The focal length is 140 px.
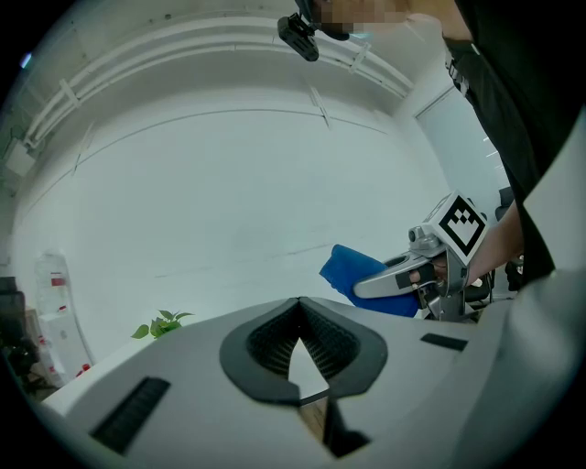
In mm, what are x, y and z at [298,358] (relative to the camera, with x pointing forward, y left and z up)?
(623, -25, -716)

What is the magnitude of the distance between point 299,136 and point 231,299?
44.15 inches

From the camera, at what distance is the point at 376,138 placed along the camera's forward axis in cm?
112.8

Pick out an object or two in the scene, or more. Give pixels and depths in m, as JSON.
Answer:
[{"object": "cloth", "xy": [352, 270], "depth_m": 0.183}]

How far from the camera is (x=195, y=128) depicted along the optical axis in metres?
0.696

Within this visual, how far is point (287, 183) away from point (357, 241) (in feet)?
1.920

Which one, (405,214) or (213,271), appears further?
(405,214)

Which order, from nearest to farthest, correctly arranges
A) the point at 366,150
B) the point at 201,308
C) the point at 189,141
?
the point at 201,308 < the point at 189,141 < the point at 366,150

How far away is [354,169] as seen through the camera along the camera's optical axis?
3.173 feet

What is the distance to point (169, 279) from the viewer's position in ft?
1.837

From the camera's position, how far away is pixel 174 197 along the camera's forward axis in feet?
2.041

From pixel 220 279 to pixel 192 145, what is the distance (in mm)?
851

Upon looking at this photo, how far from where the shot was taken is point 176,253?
0.590m

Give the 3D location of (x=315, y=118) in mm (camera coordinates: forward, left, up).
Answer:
(954, -174, 952)

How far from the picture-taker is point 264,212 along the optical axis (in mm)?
741

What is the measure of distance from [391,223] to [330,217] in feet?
1.903

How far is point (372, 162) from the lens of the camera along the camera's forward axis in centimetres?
103.9

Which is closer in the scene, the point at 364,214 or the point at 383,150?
the point at 364,214
